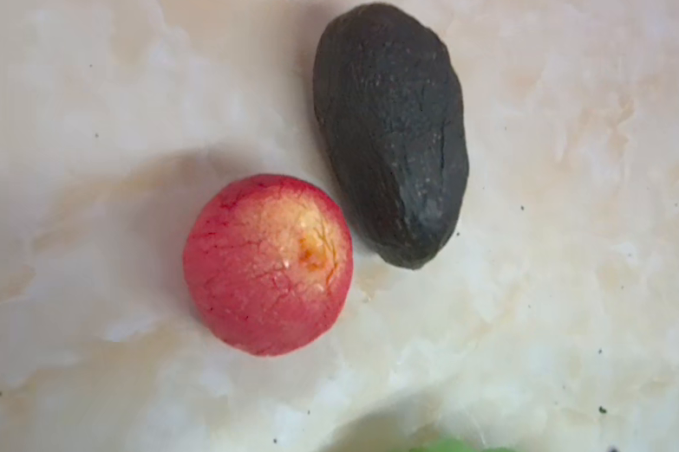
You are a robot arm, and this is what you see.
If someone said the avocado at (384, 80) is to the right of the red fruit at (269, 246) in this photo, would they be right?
yes
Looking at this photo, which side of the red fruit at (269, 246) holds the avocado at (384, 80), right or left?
right
